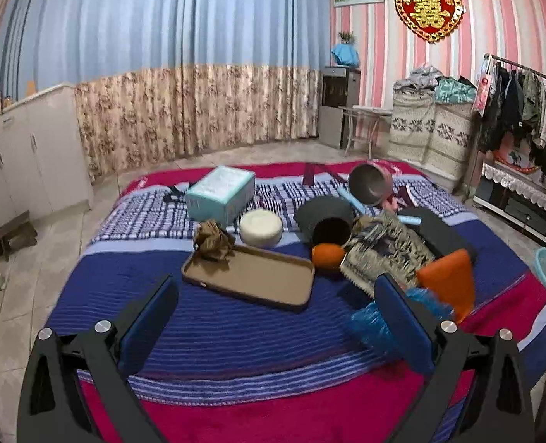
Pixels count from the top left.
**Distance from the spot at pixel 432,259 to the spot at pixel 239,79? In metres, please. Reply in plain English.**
They're about 2.53 metres apart.

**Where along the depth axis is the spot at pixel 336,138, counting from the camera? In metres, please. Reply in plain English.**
Roughly 2.70 metres from the viewpoint.

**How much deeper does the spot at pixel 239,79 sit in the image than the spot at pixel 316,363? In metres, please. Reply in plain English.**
Something like 2.00 metres.

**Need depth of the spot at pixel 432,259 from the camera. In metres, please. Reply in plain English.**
It's 0.24 metres away.

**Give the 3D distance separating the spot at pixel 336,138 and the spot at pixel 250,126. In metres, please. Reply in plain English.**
About 1.04 metres apart.

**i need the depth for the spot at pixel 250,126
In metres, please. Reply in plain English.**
I'd estimate 2.55 metres.

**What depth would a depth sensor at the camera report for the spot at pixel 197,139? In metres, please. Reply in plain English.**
2.24 metres.

